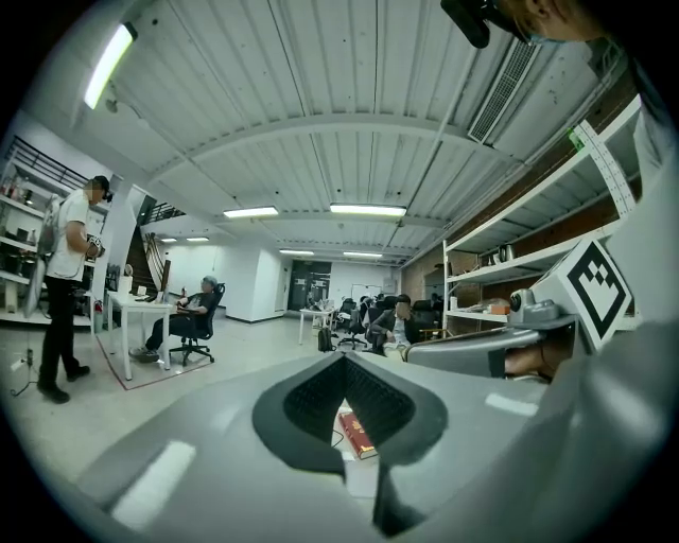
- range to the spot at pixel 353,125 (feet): 4
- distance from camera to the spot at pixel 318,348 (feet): 10
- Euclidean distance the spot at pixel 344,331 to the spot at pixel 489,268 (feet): 14
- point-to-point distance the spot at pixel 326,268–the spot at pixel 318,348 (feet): 9
